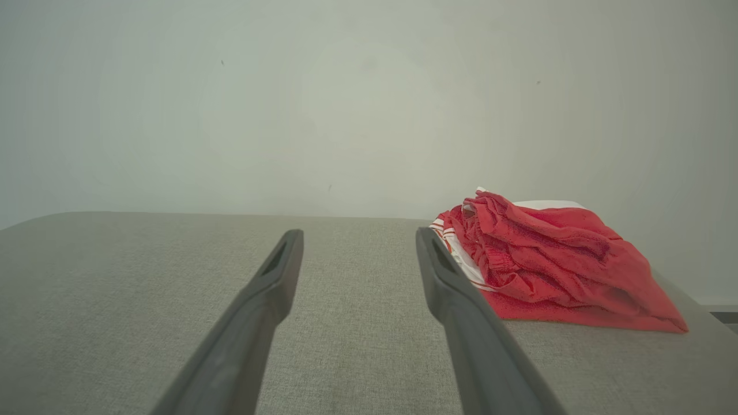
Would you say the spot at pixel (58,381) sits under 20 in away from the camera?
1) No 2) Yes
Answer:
2) Yes
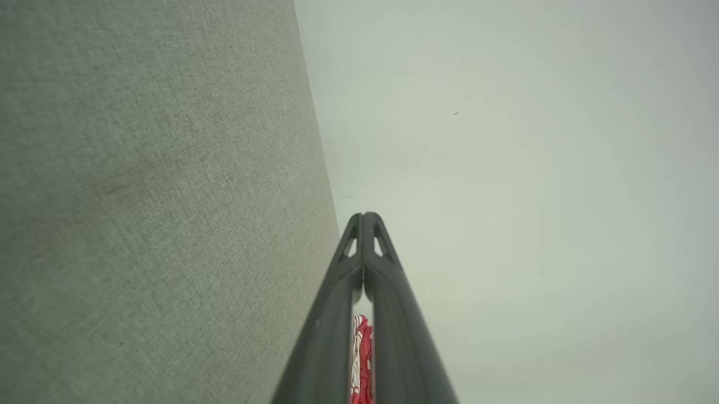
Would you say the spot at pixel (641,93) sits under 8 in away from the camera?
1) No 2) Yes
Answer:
1) No
